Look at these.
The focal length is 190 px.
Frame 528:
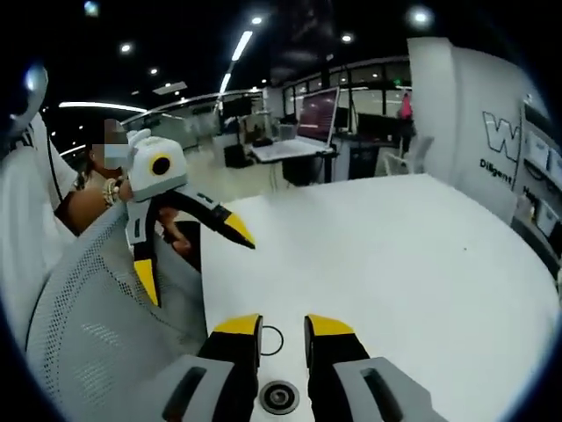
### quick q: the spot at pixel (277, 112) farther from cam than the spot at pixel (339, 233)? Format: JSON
{"estimate": true}

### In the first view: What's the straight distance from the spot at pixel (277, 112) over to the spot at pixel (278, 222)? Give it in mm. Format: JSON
{"estimate_mm": 4828}

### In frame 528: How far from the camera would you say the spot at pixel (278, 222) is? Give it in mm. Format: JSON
{"estimate_mm": 437}

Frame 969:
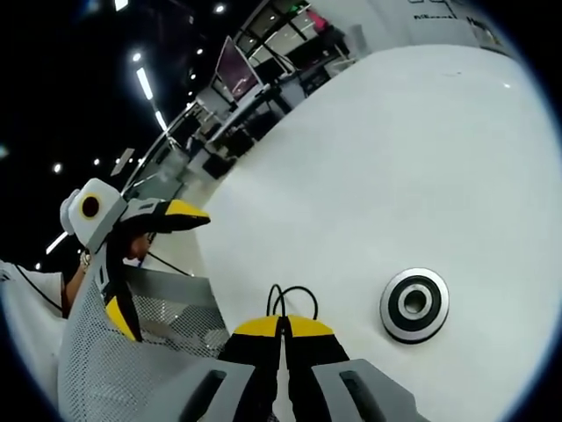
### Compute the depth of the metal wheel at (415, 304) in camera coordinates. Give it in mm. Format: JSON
{"estimate_mm": 76}

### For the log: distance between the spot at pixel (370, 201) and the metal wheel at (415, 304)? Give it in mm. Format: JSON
{"estimate_mm": 101}

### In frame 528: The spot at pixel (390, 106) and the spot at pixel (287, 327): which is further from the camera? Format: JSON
{"estimate": "spot at pixel (390, 106)"}

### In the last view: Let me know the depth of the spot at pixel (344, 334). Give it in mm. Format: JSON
{"estimate_mm": 105}

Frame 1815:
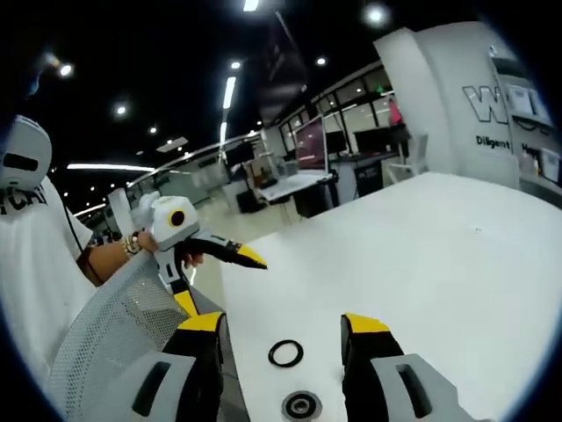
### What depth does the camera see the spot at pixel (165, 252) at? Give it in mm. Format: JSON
{"estimate_mm": 232}

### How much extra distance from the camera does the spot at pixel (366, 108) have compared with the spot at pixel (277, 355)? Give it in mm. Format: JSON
{"estimate_mm": 2523}

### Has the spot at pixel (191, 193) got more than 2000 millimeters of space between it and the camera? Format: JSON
{"estimate": true}

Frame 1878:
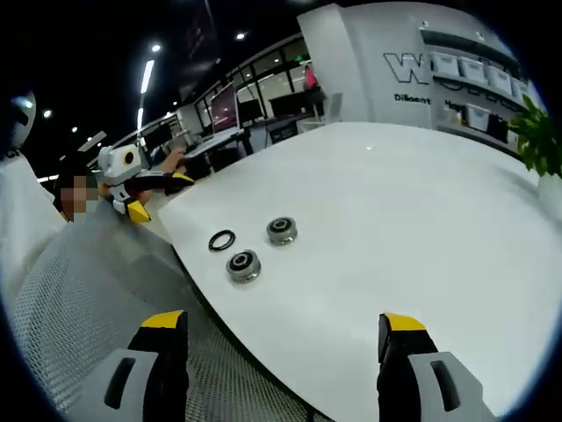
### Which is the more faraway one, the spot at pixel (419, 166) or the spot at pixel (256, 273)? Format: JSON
{"estimate": "spot at pixel (419, 166)"}

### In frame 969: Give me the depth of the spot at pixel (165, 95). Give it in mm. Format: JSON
{"estimate_mm": 2683}

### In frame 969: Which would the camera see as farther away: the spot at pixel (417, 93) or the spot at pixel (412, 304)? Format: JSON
{"estimate": "spot at pixel (417, 93)"}

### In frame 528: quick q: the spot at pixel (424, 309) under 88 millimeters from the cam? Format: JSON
{"estimate": false}

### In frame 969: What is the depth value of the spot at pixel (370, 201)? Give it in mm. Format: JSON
{"estimate_mm": 154}

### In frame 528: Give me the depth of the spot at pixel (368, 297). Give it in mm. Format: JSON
{"estimate_mm": 251}

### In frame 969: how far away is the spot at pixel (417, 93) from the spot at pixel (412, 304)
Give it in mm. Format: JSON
{"estimate_mm": 328}

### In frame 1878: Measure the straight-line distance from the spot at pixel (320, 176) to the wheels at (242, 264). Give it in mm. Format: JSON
{"estimate_mm": 281}

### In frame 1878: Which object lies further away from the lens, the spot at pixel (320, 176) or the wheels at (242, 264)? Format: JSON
{"estimate": "spot at pixel (320, 176)"}

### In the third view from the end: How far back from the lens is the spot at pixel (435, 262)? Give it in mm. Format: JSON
{"estimate_mm": 90}

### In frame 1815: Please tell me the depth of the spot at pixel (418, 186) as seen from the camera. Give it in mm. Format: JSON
{"estimate_mm": 662}

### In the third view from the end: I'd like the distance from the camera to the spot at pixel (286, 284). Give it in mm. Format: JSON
{"estimate_mm": 163}

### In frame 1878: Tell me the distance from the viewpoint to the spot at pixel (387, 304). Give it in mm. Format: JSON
{"estimate_mm": 146}

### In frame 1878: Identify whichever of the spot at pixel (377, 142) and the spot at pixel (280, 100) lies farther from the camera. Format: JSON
{"estimate": "spot at pixel (280, 100)"}

